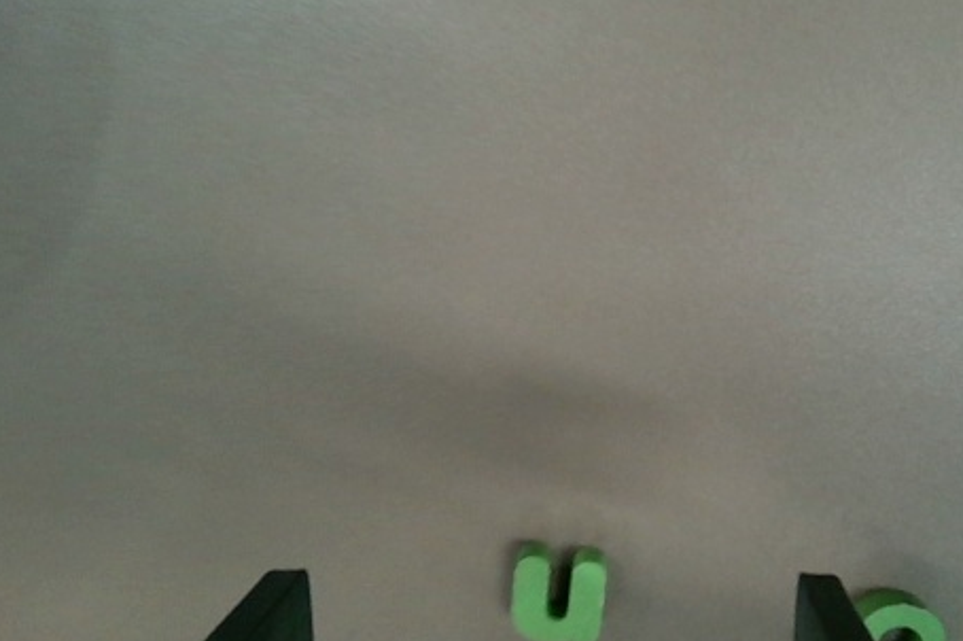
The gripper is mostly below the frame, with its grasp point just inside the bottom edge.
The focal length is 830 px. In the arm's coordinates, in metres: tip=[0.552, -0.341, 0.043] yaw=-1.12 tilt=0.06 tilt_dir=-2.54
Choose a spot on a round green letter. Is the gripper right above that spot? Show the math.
Round green letter: at (900, 633)
Going straight down, the gripper lands at: (563, 521)
Gap right in the picture ≈ 0.089 m
Gap up in the picture ≈ -0.034 m
Picture right, in the arm's axes = (cos(yaw), sin(yaw)) = (cos(-1.12), sin(-1.12)) = (0.436, -0.900)
Picture up, in the arm's axes = (-sin(yaw), cos(yaw)) = (0.900, 0.436)
Move = gap right × picture right + gap up × picture up = 0.089 × (0.436, -0.900) + (-0.034) × (0.900, 0.436) = (0.008, -0.095) m
Target = tip + move = (0.552, -0.341) + (0.008, -0.095) = (0.560, -0.436) m
Length of the move = √(0.008² + (-0.095)²) = 0.095 m
Lined up (within 0.02 m)? 0.095 ≥ 0.02, so no
